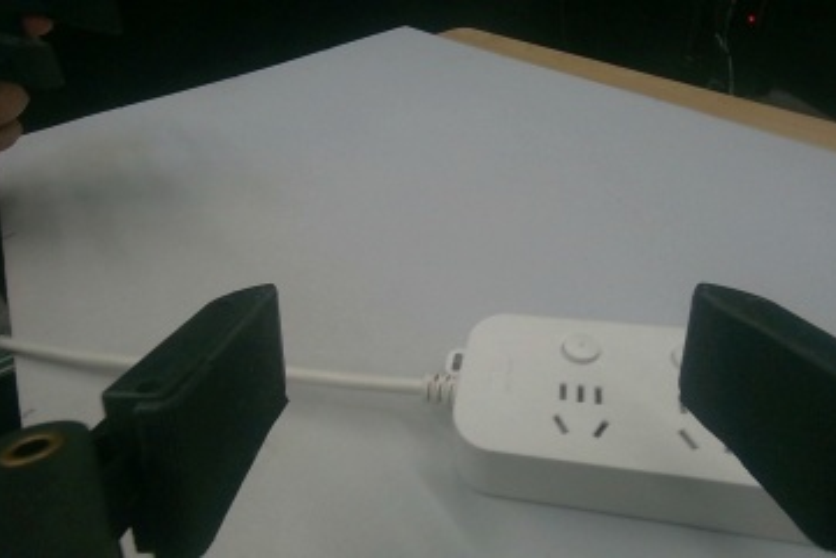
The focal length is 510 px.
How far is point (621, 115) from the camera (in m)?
0.435
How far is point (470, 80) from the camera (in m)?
0.531
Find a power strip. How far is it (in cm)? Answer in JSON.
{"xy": [581, 435], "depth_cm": 17.2}
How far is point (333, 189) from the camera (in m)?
0.374
